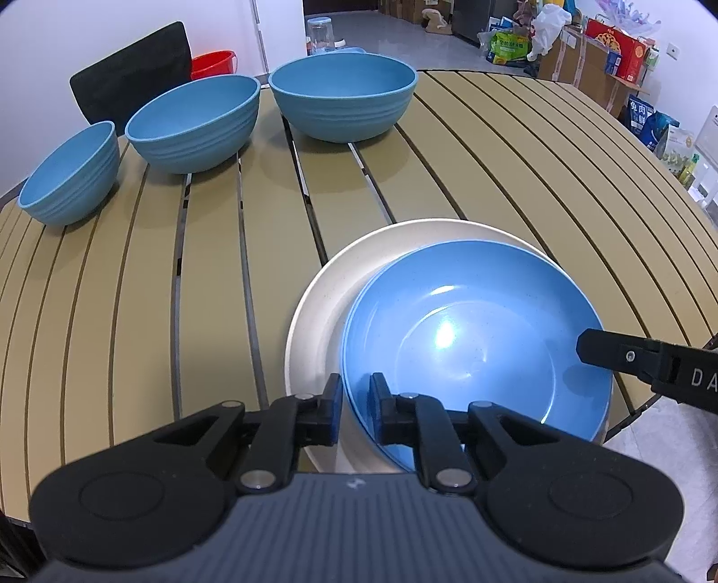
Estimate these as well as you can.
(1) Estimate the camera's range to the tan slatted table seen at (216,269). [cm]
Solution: Around 24.6 cm
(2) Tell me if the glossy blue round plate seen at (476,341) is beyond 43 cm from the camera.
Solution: No
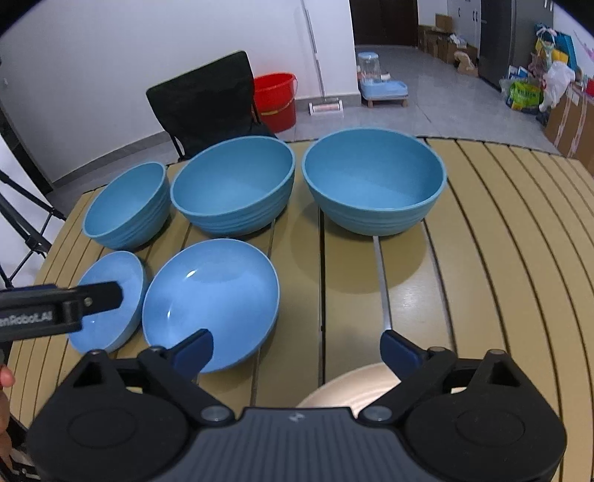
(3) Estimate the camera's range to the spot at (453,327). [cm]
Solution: Around 21.9 cm
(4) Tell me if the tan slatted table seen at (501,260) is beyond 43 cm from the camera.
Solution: No
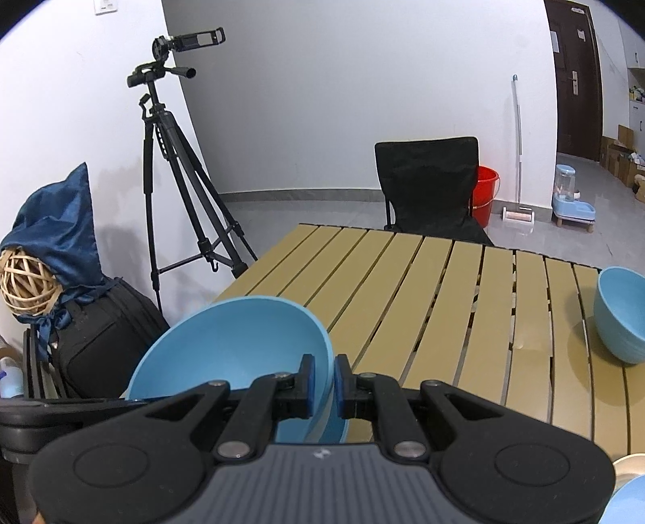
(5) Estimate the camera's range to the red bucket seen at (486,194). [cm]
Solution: Around 129.2 cm
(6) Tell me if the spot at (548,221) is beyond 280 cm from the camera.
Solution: No
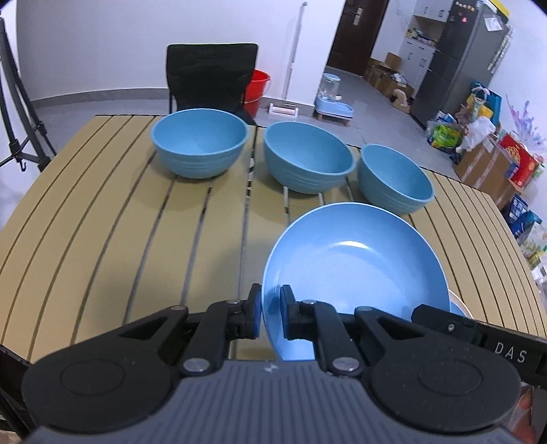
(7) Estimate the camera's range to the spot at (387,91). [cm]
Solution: Around 284.7 cm
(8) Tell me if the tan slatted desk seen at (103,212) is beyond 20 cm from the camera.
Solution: Yes
